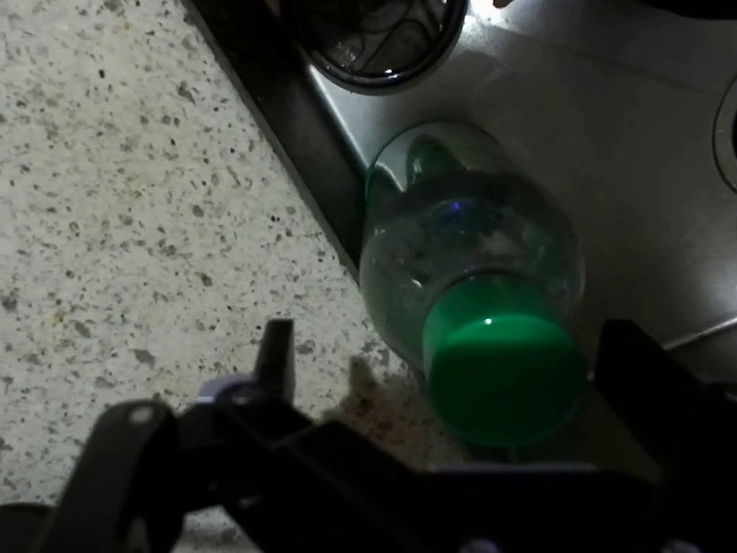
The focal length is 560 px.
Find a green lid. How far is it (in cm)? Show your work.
Position in the image: (503, 355)
Edges: (447, 290), (544, 435)
Span in pixels = sqrt((544 - 447)^2 + (435 - 290)^2) = 174 px
Actual span: about 4.7 cm
Distance = focal length * actual span / span in pixels = 560 * 4.7 / 174 = 15.1 cm
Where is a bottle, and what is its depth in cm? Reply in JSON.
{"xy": [472, 258], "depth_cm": 17.8}
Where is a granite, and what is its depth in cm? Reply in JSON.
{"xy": [83, 236], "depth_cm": 25.2}
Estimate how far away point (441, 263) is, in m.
0.184
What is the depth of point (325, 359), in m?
0.267
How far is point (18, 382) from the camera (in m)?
0.289
